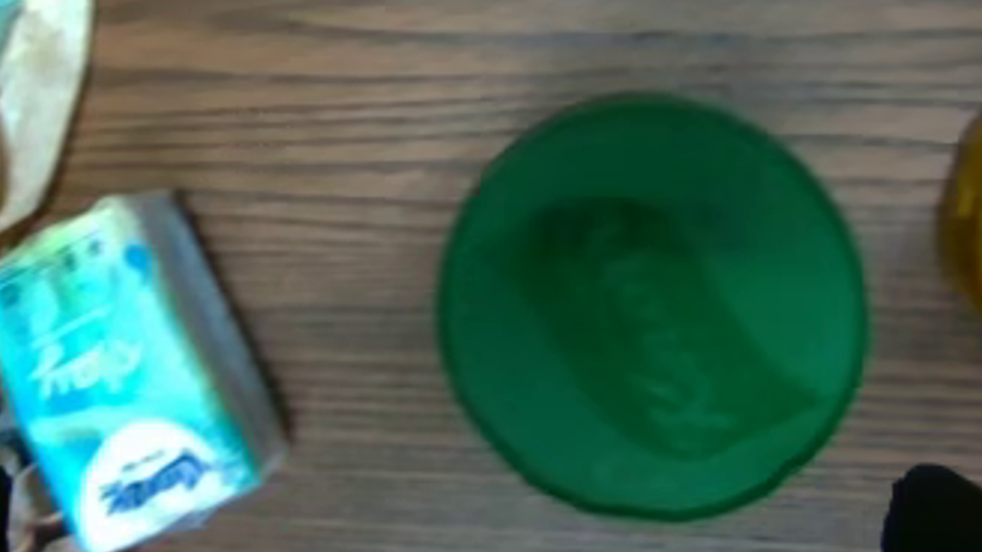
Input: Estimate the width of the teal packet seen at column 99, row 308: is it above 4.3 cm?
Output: Yes
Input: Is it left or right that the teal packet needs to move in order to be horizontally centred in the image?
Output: Right
